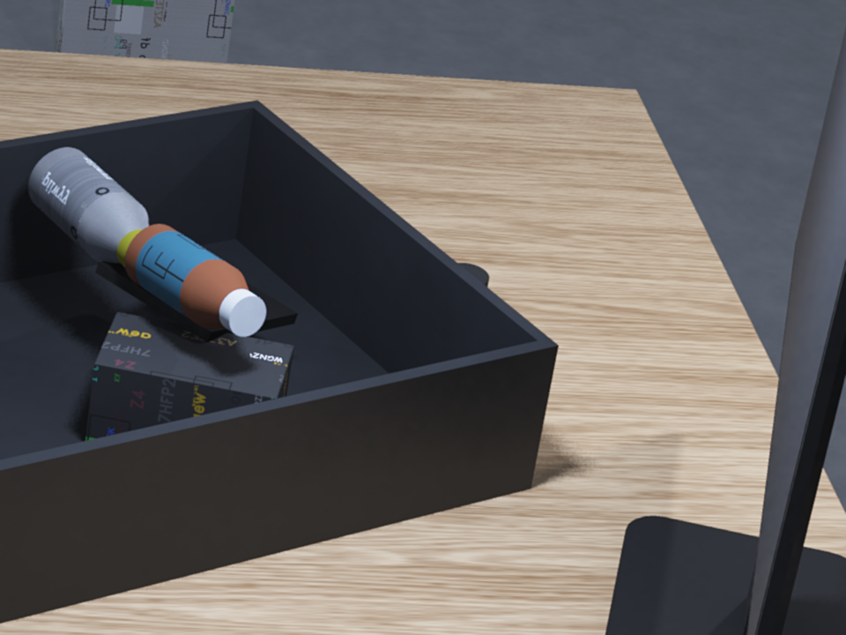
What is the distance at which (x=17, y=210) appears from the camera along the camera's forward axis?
2.400 meters

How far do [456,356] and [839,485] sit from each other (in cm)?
179.3

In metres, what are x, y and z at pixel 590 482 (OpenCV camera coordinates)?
(0.122, 0.120, 2.305)

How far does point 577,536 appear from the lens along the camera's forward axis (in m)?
2.240

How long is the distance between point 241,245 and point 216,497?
18.24 inches

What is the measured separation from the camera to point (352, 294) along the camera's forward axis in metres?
2.415

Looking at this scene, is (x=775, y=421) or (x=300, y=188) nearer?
(x=775, y=421)

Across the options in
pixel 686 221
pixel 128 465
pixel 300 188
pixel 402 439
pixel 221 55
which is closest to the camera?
pixel 128 465

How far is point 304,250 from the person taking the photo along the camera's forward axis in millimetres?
2460

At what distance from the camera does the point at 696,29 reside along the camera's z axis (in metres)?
5.224

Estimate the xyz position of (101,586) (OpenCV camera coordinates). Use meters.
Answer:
(-0.210, 0.176, 2.084)

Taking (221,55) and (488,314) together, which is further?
(221,55)

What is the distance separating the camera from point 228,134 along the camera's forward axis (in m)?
2.484

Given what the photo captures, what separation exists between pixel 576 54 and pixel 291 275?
8.647 feet

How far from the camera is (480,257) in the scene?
2584 millimetres

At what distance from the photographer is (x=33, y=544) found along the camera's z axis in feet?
6.662

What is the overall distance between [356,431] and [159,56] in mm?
2613
